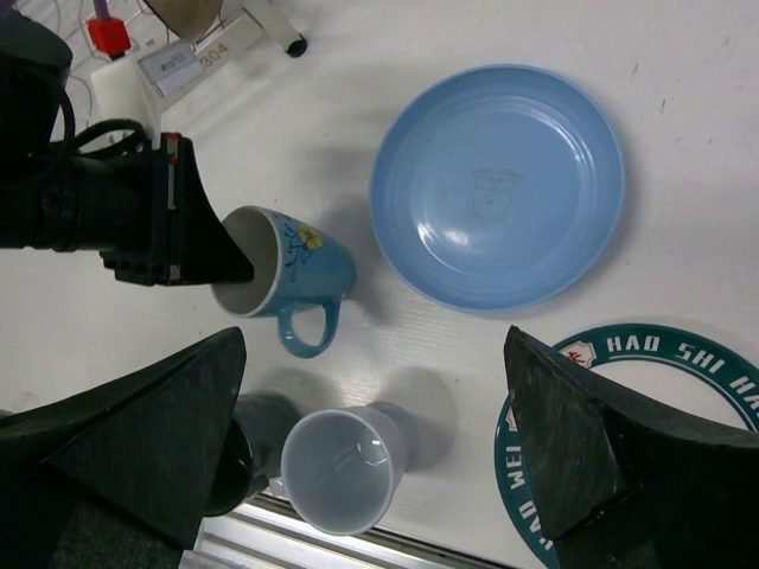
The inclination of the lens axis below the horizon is 69 deg.
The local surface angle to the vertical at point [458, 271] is 81 deg.
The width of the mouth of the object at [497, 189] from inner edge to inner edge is 190 mm.
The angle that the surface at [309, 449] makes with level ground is 67 deg.
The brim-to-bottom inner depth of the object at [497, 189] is 19 mm.
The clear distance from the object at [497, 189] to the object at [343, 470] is 92 mm.
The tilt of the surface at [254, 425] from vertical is 3 deg.
